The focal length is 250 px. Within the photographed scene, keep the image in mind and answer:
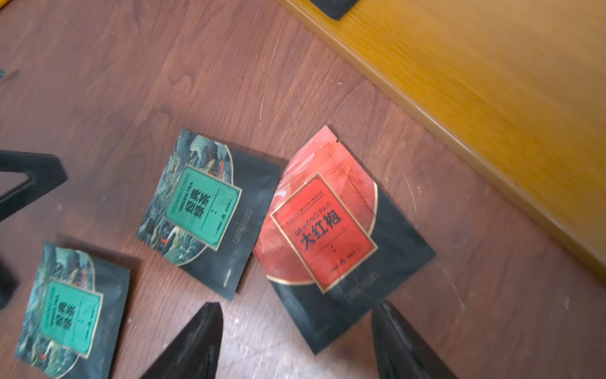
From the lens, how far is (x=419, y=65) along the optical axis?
135 mm

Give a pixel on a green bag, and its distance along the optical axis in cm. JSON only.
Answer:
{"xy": [207, 209], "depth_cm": 15.9}

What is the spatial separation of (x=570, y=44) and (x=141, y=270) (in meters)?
0.272

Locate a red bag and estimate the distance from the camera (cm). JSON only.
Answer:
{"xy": [323, 231], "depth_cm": 14.3}

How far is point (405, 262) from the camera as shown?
0.132 metres

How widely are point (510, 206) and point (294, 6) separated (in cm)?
16.8

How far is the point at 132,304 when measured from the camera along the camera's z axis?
0.534ft

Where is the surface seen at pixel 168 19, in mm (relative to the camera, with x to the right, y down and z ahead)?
(-113, -133, 196)

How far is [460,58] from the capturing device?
13.1 centimetres

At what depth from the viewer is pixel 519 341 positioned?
11.7 cm

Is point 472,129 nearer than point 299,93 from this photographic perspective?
Yes

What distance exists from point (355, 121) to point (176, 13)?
0.572 ft

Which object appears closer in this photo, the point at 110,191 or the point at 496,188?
the point at 496,188

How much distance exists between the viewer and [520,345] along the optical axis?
4.60 inches

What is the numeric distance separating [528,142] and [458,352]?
9.9cm

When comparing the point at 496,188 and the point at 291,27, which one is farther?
the point at 291,27

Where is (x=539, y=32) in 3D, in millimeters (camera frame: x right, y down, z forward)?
(121, -75, 125)

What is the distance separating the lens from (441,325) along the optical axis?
0.124 metres

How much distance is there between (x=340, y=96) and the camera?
0.154 meters
